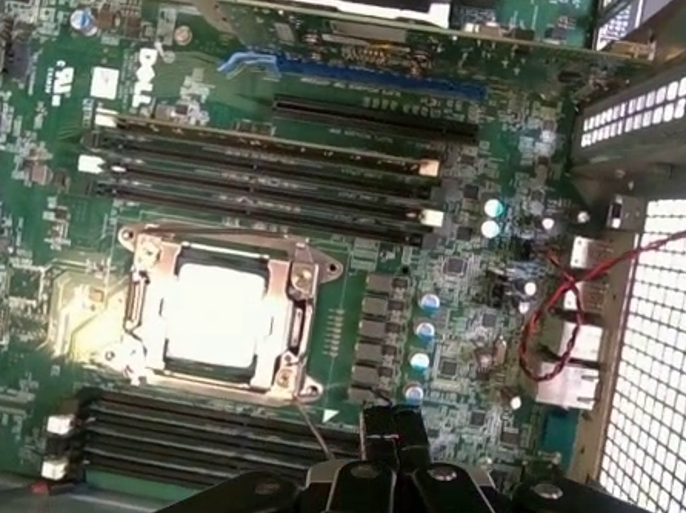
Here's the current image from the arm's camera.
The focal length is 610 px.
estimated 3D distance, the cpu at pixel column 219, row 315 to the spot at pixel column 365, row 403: 8 centimetres
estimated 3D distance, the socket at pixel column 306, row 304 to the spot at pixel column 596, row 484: 14 centimetres
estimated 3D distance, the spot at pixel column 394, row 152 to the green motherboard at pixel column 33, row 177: 16 centimetres
